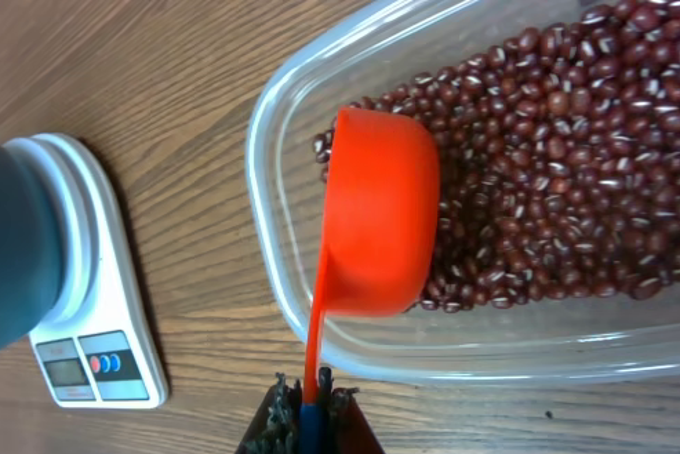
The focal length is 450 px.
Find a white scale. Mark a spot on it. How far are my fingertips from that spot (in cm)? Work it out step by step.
Where the fingertips would meet: pixel (322, 410), depth ≈ 9.5 cm
White scale: pixel (93, 344), depth ≈ 34.2 cm
Forward = object depth - fingertip depth = 34.2 - 9.5 = 24.7 cm
Right of the fingertips ≈ -17.6 cm
Down from the fingertips ≈ 4.1 cm
Straight-line distance = √(forward² + right² + down²) = √(24.7² + (-17.6)² + 4.1²) = 30.6 cm
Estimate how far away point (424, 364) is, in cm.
14.0
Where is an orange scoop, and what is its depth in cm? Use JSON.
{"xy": [384, 185], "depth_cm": 12.6}
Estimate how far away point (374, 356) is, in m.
0.15
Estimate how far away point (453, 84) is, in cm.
16.6
